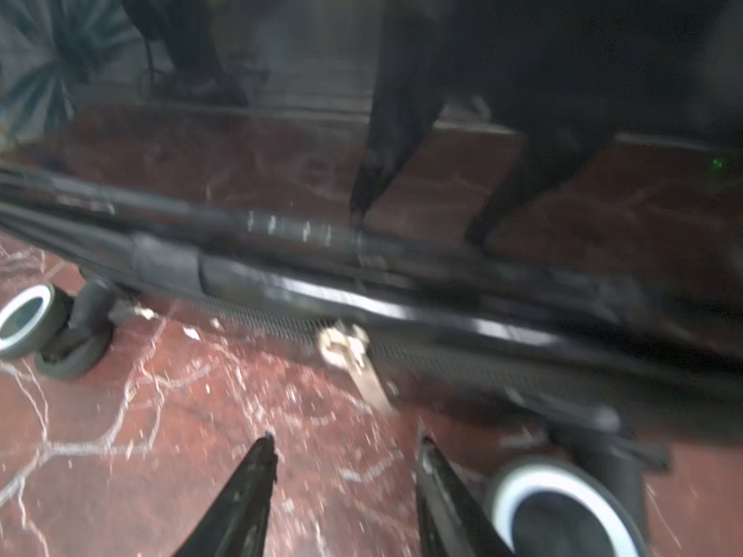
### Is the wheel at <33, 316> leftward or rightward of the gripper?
My answer: left.

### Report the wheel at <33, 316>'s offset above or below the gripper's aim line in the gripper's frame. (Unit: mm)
It's 35 mm down.

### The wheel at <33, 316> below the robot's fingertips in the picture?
No.

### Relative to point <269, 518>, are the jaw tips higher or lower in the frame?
In the frame, the jaw tips appear higher than point <269, 518>.

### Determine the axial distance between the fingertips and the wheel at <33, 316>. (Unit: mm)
Looks like 120 mm.

